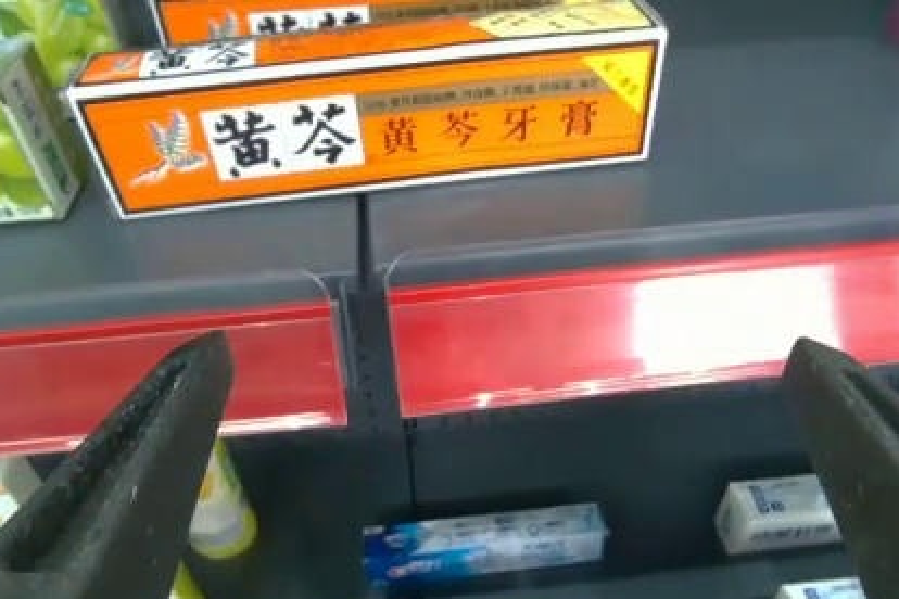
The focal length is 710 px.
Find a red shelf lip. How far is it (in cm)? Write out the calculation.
Pixel: (546, 337)
Endpoints: (766, 253), (778, 372)
Apparent span = √((778 - 766)² + (372 - 253)²) = 120 px
True span ≈ 4.1 cm
Distance = focal length · true span / apparent span = 710 · 4.1 / 120 = 24.3 cm
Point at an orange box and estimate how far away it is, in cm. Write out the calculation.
Pixel: (274, 118)
Endpoints: (88, 138), (658, 76)
Apparent span = √((658 - 88)² + (138 - 76)²) = 573 px
True span ≈ 18.8 cm
Distance = focal length · true span / apparent span = 710 · 18.8 / 573 = 23.3 cm
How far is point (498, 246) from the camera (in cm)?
22.4
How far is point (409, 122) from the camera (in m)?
0.238
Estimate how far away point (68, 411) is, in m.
0.226
